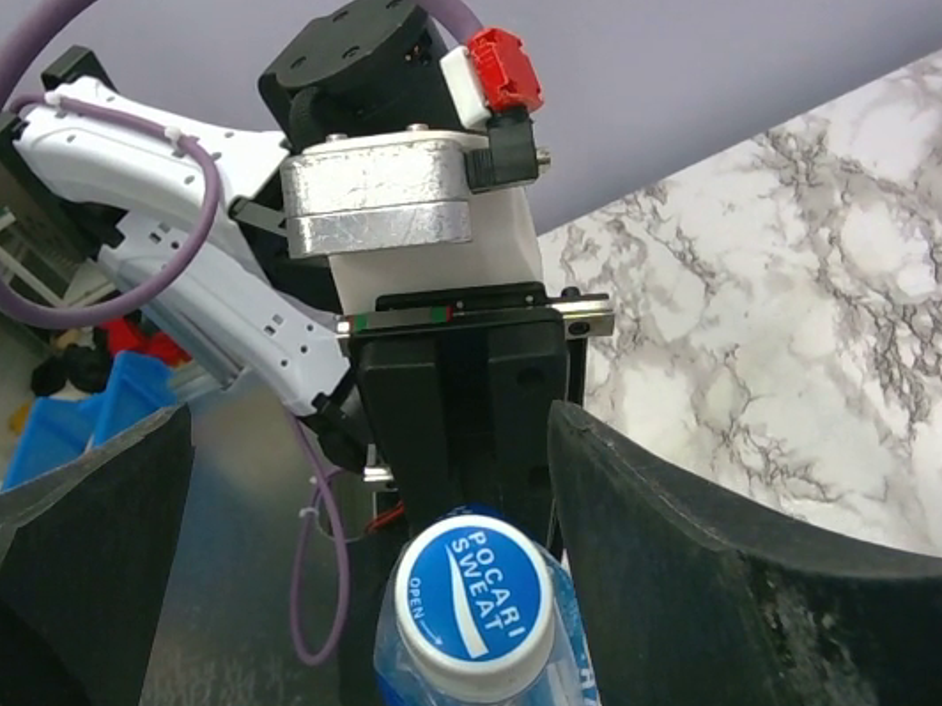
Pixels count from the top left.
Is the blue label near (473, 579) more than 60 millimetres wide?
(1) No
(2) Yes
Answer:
(1) No
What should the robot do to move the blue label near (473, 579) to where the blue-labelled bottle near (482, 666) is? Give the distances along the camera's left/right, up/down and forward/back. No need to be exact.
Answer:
right by 1 millimetre, down by 13 millimetres, back by 7 millimetres
